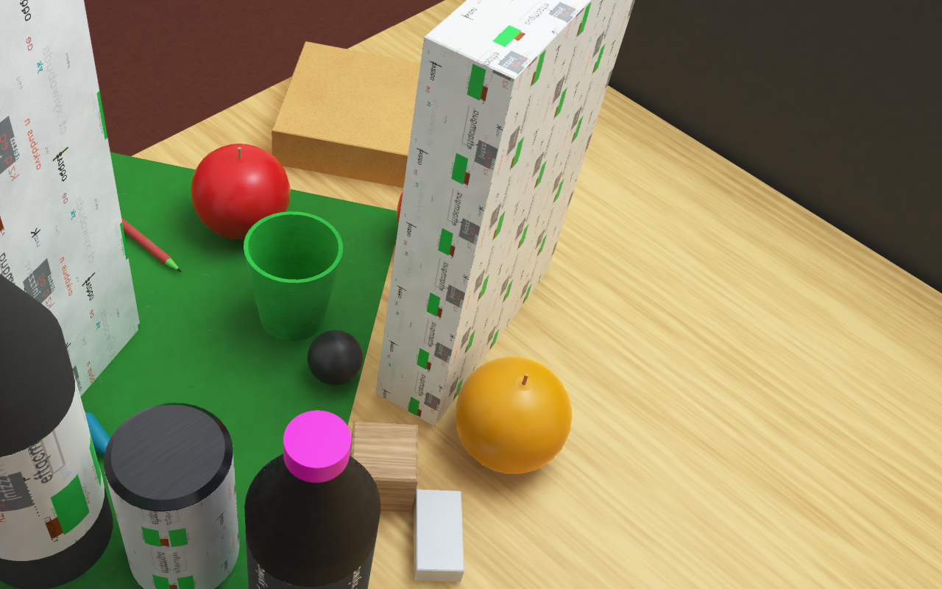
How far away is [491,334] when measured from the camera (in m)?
0.713

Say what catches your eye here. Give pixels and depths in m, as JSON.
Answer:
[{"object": "can", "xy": [174, 496], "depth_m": 0.487}, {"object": "ball", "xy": [335, 357], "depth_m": 0.665}]

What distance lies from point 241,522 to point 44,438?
0.176 metres

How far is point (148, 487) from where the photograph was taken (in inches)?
19.22

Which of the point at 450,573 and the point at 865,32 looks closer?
the point at 450,573

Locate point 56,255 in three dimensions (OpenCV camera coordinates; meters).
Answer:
(-0.245, -0.023, 0.560)

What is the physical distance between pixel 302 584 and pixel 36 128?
0.273m

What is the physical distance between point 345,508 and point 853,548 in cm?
40.6

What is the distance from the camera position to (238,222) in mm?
729

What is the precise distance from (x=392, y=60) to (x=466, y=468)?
0.418 meters

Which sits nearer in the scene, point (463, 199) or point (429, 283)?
point (463, 199)

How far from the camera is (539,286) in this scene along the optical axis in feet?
2.587

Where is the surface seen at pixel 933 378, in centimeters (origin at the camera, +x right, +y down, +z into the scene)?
(38.5, 7.0, 79.0)

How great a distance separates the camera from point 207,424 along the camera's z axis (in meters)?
0.517

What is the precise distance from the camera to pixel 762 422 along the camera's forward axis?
0.732 meters

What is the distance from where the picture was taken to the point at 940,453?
73.9 centimetres

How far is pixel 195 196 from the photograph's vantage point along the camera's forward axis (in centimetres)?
73.4

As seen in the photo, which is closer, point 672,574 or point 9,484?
point 9,484
